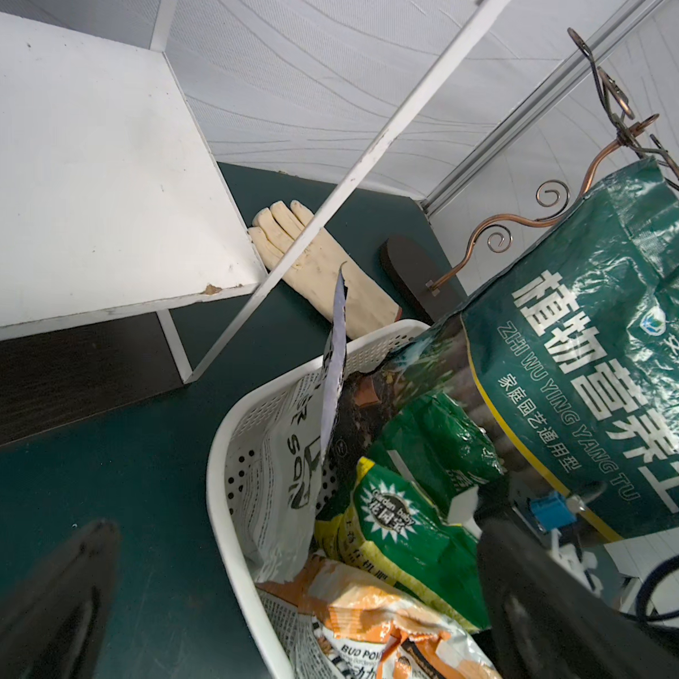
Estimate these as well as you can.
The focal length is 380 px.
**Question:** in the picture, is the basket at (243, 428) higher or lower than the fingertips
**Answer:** higher

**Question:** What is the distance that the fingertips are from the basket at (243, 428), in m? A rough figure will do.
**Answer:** 0.21m

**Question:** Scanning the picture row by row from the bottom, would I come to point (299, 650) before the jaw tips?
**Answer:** yes

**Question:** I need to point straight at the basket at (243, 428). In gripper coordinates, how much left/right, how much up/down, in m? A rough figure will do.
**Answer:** left: 0.04m, down: 0.11m

